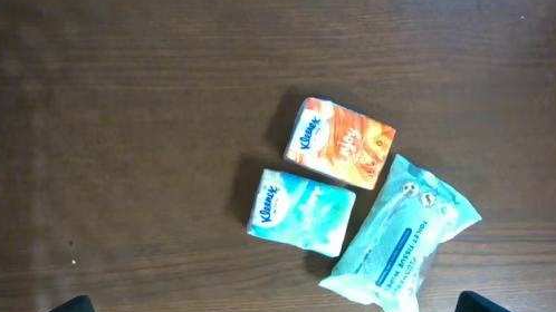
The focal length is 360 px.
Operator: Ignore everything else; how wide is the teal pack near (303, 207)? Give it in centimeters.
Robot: about 5.0 cm
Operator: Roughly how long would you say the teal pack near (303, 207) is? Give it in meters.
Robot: about 0.071 m
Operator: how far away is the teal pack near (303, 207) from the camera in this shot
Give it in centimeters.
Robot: about 27.3 cm
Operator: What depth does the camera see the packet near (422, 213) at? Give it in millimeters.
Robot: about 272 mm
